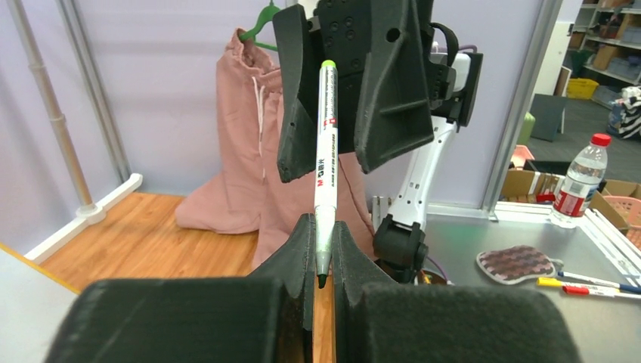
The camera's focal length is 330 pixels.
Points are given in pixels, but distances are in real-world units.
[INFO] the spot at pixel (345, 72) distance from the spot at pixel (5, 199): 0.789 meters
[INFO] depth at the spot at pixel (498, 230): 0.776 meters
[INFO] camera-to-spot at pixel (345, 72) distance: 0.211 meters
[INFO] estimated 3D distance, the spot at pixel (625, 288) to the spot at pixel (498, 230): 0.242 meters
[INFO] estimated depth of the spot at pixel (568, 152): 3.170 meters
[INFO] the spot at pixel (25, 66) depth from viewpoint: 0.662 meters
